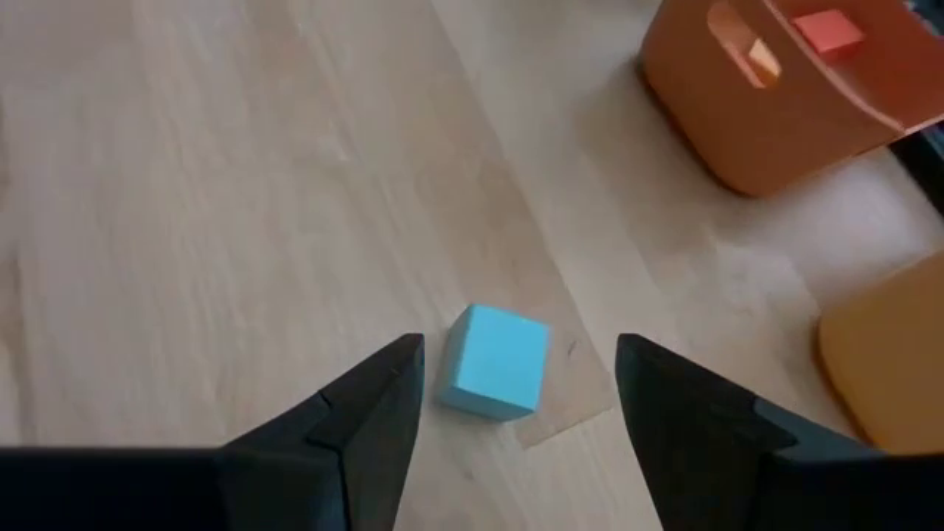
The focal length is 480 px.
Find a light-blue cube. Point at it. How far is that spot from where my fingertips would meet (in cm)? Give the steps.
Where the fingertips would meet: at (521, 350), depth ≈ 10.9 cm
Light-blue cube: at (496, 362), depth ≈ 15.6 cm
Ahead = object depth - fingertip depth = 15.6 - 10.9 = 4.7 cm
Right of the fingertips ≈ -0.4 cm
Down from the fingertips ≈ 1.2 cm
Distance = √(ahead² + right² + down²) = √(4.7² + (-0.4)² + 1.2²) = 4.9 cm
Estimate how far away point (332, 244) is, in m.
0.19
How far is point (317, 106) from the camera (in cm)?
21.0
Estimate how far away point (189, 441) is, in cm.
14.7
